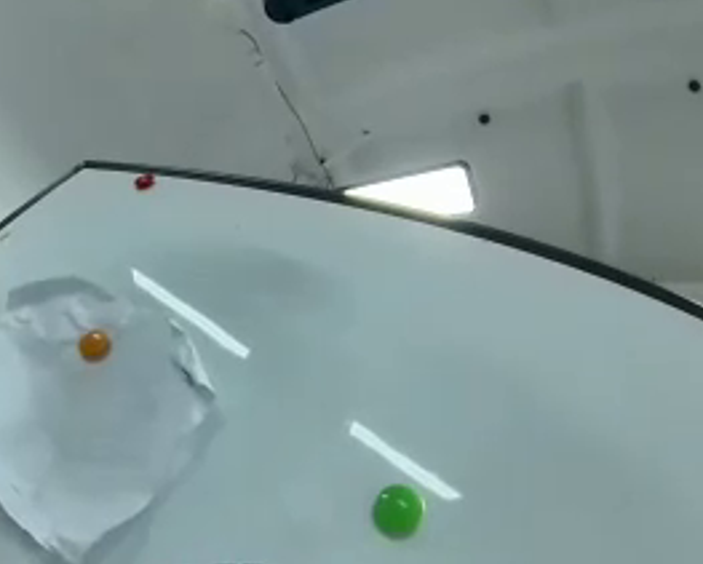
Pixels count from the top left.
real distance the surface at (x=356, y=161) to the surface at (x=568, y=204): 1.31 m
real distance the surface at (x=482, y=68) to the surface at (x=252, y=370): 2.37 m
real distance the surface at (x=244, y=204) to the surface at (x=311, y=92): 2.38 m
the surface at (x=568, y=204) distance to camera: 2.41 m
the surface at (x=311, y=92) depth estimate: 2.58 m
the surface at (x=244, y=204) depth beyond the surface at (x=252, y=370): 0.19 m
the surface at (x=514, y=199) to the surface at (x=482, y=68) depth separation: 0.37 m
